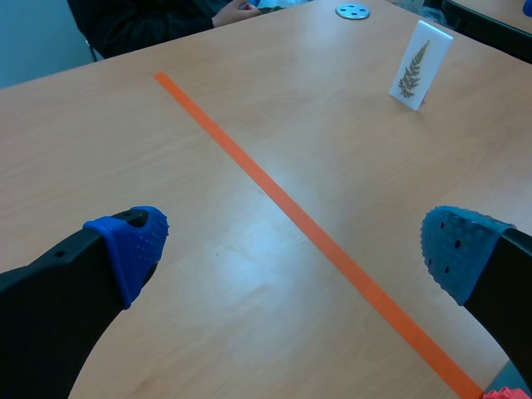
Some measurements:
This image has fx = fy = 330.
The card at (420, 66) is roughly 0.055 metres across.
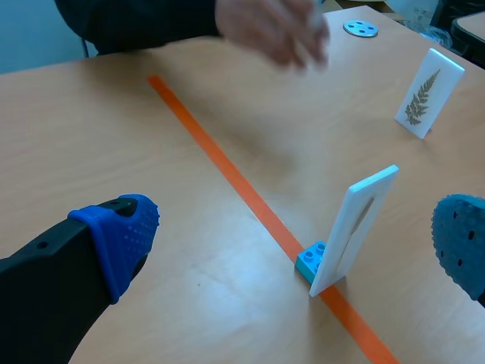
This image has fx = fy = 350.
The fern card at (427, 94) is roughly 0.055 metres across.
